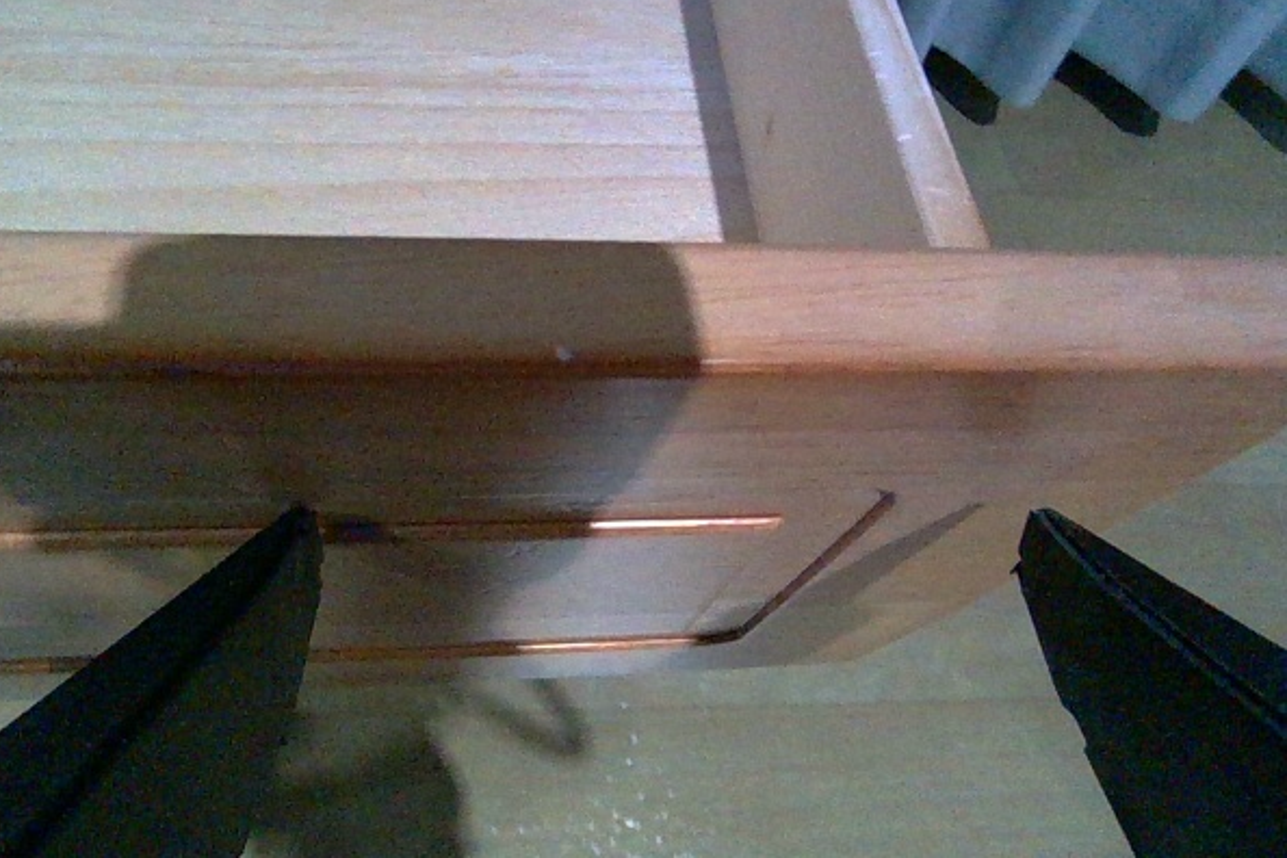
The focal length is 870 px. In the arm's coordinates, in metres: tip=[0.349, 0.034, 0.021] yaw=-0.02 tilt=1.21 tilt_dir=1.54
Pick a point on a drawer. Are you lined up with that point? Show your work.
Drawer: at (553, 447)
Spot straight below the gripper: (661, 541)
Gap right in the image ≈ -0.013 m
Gap up in the image ≈ 0.002 m
Image right, in the arm's axes = (cos(yaw), sin(yaw)) = (cos(-0.02), sin(-0.02)) = (1.000, -0.020)
Image up, in the arm's axes = (-sin(yaw), cos(yaw)) = (0.020, 1.000)
Move = gap right × image right + gap up × image up = -0.013 × (1.000, -0.020) + 0.002 × (0.020, 1.000) = (-0.013, 0.002) m
Target = tip + move = (0.349, 0.034) + (-0.013, 0.002) = (0.336, 0.036) m
Length of the move = √((-0.013)² + 0.002²) = 0.013 m
Lined up (within 0.02 m)? 0.013 < 0.02, so yes
